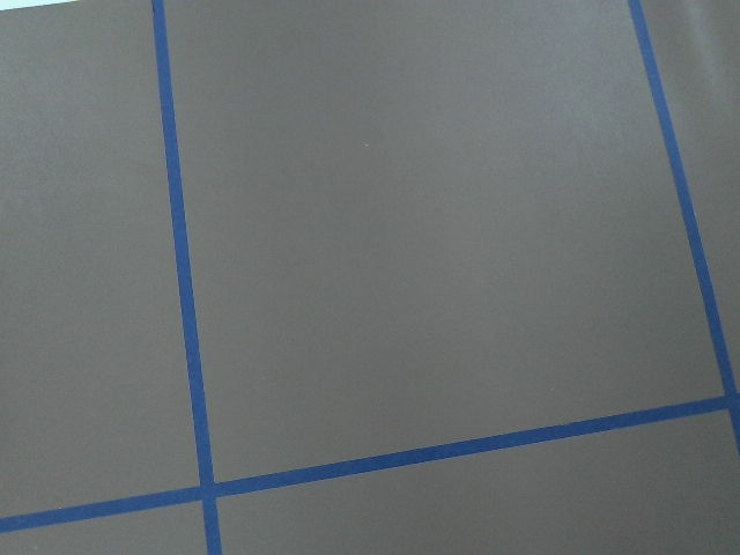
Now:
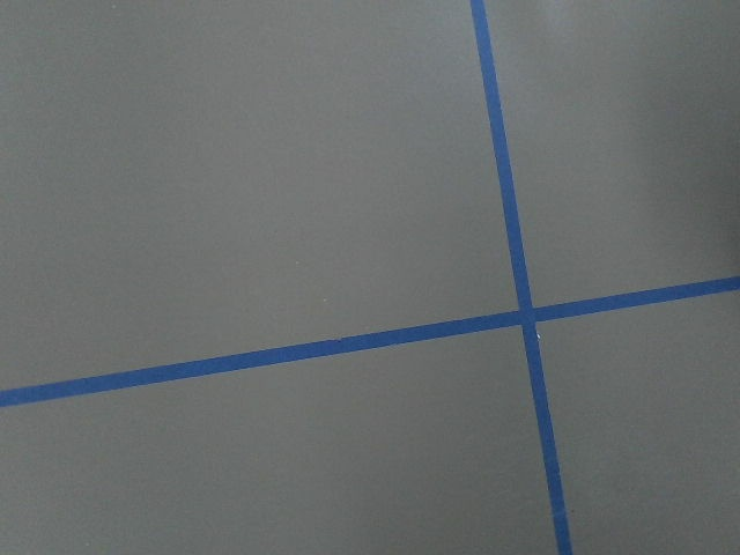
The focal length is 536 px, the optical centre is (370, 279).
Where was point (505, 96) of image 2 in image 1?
[696, 205]
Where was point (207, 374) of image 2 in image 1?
[455, 456]
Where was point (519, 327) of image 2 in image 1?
[727, 412]
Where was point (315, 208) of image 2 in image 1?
[537, 309]
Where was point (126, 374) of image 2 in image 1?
[388, 456]
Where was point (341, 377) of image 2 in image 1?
[570, 458]
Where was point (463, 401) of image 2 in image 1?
[679, 480]
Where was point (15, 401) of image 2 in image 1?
[299, 480]
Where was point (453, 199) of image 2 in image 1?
[657, 297]
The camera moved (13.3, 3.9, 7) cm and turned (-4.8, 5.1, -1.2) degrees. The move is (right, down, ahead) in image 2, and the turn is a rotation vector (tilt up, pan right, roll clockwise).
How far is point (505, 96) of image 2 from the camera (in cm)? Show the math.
Match in image 1: (696, 205)
Lens distortion: small
Without the rotation = (696, 205) rotated by (4.8, -5.1, 1.2) degrees = (640, 169)
Disparity in x = 640 - 505 = 135 px
Pixels from centre = 640 - 370 = 270 px
Depth = (focal length * move right - pixels from centre * move ahead) / disparity = (536 * 13.3 - 270 * 7) / 135 = (7128.8 - 1890) / 135 = 5238.8 / 135 = 38.8 cm
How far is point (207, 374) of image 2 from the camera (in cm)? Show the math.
Match in image 1: (455, 456)
Lens distortion: small
Without the rotation = (455, 456) rotated by (4.8, -5.1, 1.2) degrees = (402, 407)
Disparity in x = 402 - 207 = 195 px
Pixels from centre = 402 - 370 = 32 px
Depth = (focal length * move right - pixels from centre * move ahead) / disparity = (536 * 13.3 - 32 * 7) / 195 = (7128.8 - 224) / 195 = 6904.8 / 195 = 35.4 cm
